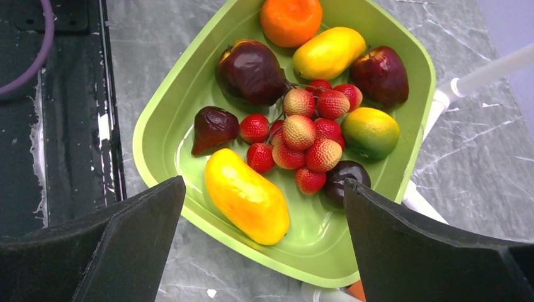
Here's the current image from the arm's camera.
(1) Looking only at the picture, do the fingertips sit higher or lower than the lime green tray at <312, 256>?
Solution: higher
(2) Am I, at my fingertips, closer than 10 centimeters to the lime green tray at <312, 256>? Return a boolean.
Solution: false
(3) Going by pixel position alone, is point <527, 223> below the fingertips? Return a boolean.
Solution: true
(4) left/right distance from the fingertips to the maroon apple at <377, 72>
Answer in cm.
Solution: right by 15 centimeters
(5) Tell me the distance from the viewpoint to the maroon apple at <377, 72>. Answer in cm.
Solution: 36 centimeters
